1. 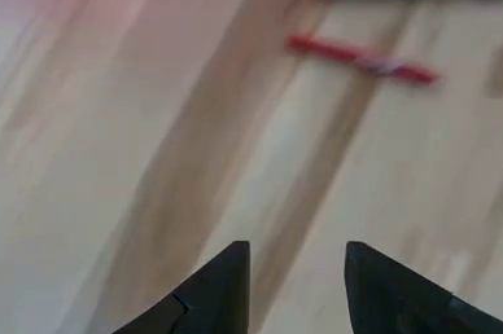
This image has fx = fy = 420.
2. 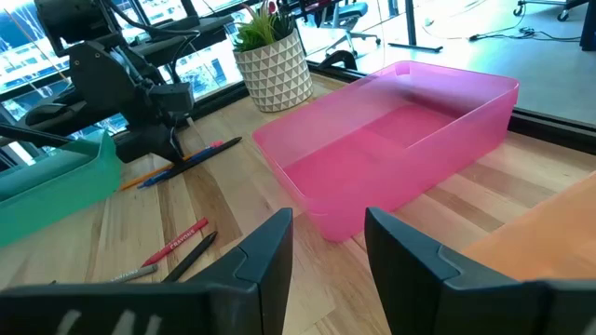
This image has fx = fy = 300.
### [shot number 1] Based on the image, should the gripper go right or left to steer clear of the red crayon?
left

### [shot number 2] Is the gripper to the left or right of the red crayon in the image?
right

